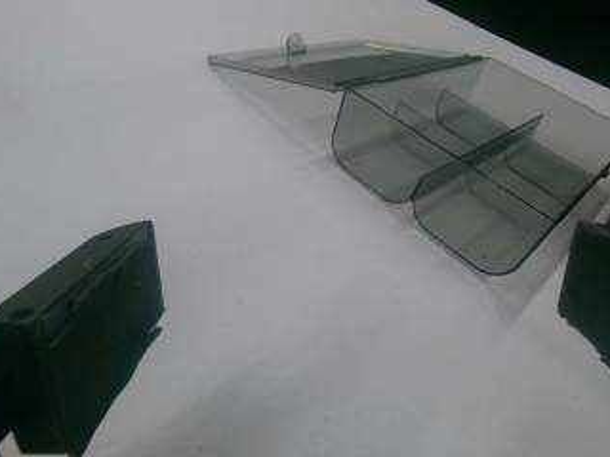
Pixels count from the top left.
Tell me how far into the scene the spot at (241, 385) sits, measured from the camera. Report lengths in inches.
5.3 inches, roughly.

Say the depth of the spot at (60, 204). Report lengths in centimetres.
About 17.5 centimetres.

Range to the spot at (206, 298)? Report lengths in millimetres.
158 millimetres from the camera.

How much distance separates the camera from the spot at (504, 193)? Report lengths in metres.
The depth is 0.181 metres.

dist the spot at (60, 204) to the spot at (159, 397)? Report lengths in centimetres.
Roughly 9.7 centimetres in a straight line.

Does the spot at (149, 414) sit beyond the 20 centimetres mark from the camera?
no

